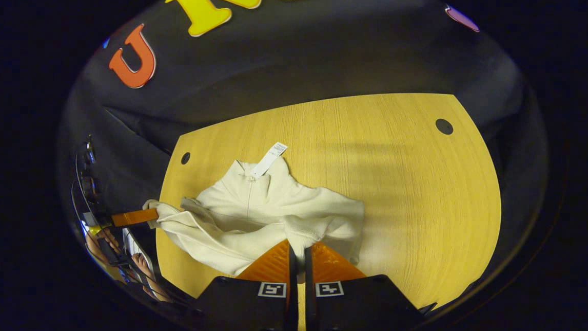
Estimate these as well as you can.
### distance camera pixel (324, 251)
About 11.2 cm

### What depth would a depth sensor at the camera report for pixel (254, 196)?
About 36.8 cm

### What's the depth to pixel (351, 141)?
About 36.1 cm

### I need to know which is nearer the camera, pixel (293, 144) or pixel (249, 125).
Pixel (293, 144)

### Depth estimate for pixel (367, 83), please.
About 36.3 cm

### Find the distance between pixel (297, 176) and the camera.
About 36.3 cm

